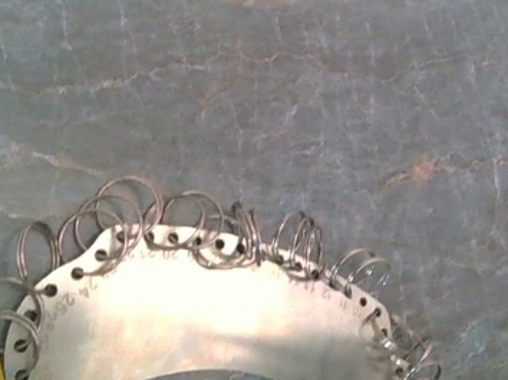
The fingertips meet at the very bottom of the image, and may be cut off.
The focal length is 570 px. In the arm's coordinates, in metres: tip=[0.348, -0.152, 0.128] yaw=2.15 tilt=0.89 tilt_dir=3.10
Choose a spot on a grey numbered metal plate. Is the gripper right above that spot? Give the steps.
Grey numbered metal plate: pixel (162, 314)
Where the gripper would land: (83, 332)
Gap right in the image ~ 0.029 m
Gap up in the image ~ 0.005 m
Image right, in the arm's axes = (cos(yaw), sin(yaw)) = (cos(2.15), sin(2.15)) = (-0.547, 0.837)
Image up, in the arm's axes = (-sin(yaw), cos(yaw)) = (-0.837, -0.547)
Move = gap right * image right + gap up * image up = 0.029 * (-0.547, 0.837) + 0.005 * (-0.837, -0.547) = (-0.020, 0.022) m
Goal = tip + move = (0.348, -0.152) + (-0.020, 0.022) = (0.328, -0.130) m
Length of the move = sqrt((-0.020)**2 + 0.022**2) = 0.030 m
Lined up (within 0.02 m)? 0.030 >= 0.02, so no
